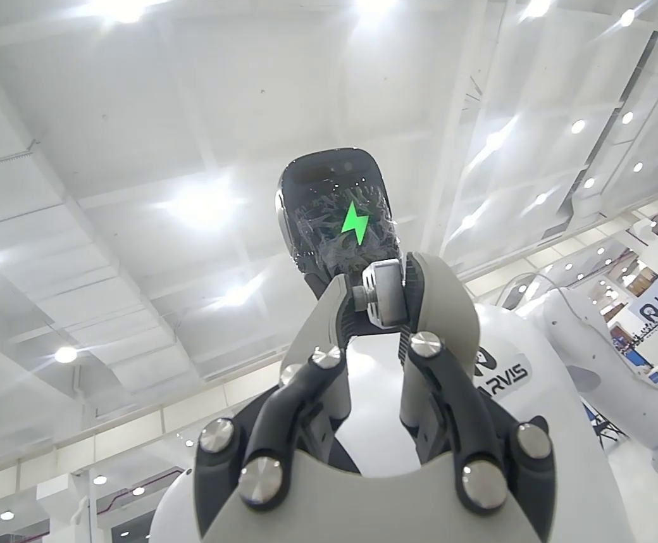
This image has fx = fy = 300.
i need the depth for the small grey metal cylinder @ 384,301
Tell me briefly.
Close to 0.12 m.
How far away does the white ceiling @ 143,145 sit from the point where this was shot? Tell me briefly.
That's 3.42 m.
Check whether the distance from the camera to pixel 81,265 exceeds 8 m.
No.
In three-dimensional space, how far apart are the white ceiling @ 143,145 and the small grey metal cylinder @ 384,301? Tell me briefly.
Approximately 4.09 m.
